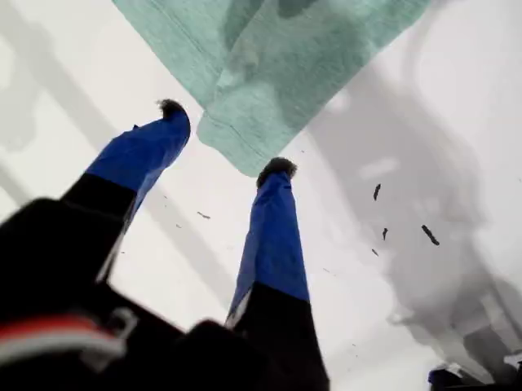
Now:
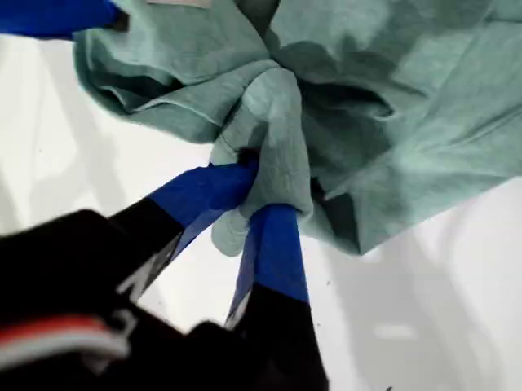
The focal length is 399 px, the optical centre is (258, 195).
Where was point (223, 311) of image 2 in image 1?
[206, 175]
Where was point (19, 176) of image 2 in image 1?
out of view
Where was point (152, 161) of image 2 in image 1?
[77, 30]
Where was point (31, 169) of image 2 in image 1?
out of view
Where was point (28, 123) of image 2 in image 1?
out of view
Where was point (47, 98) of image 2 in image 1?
out of view
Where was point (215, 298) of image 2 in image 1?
[194, 164]
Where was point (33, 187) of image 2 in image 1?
out of view
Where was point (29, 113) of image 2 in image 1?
out of view
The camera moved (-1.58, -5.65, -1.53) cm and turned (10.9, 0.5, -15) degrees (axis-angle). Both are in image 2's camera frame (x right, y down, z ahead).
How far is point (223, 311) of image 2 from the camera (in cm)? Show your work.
Match in image 1: (206, 175)
Lens distortion: small
With the camera's turn undone = (206, 175) rotated by (-10.9, -0.5, 15) degrees = (199, 237)
Disparity in y = 237 - 311 = -74 px
Pixels from centre = 237 - 195 = 42 px
Depth = (focal length * move down - pixels from centre * move ahead) / disparity = (399 * (-5.65) - 42 * (-1.53)) / (-74) = (-2254.35 - (-64.26)) / (-74) = -2190.09 / (-74) = 29.6 cm
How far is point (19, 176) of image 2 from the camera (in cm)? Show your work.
Match in image 1: out of view, so can't triangulate
Estimated depth ≈ 37.8 cm
